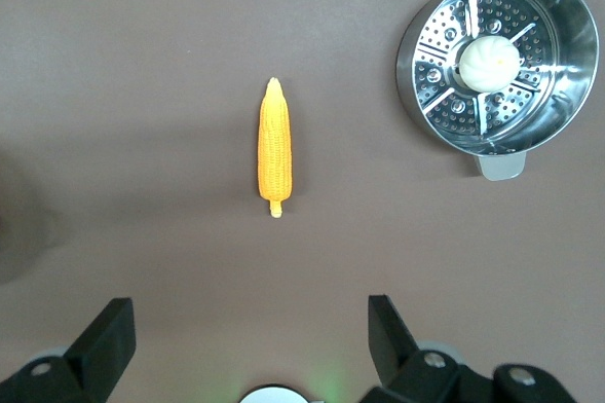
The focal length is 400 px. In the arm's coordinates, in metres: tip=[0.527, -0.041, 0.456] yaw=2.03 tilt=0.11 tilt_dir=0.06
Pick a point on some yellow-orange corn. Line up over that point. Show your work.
Yellow-orange corn: at (276, 151)
Going straight down, the gripper lands at: (280, 138)
Gap right in the picture ≈ -0.005 m
Gap up in the picture ≈ -0.019 m
Picture right, in the arm's axes = (cos(yaw), sin(yaw)) = (cos(2.03), sin(2.03)) = (-0.443, 0.896)
Picture up, in the arm's axes = (-sin(yaw), cos(yaw)) = (-0.896, -0.443)
Move = gap right · picture right + gap up · picture up = -0.005 · (-0.443, 0.896) + (-0.019) · (-0.896, -0.443) = (0.019, 0.004) m
Goal = tip + move = (0.527, -0.041) + (0.019, 0.004) = (0.546, -0.037) m
Length of the move = √(0.019² + 0.004²) = 0.019 m
Lined up before the move (within 0.02 m)? 0.019 < 0.02, so yes
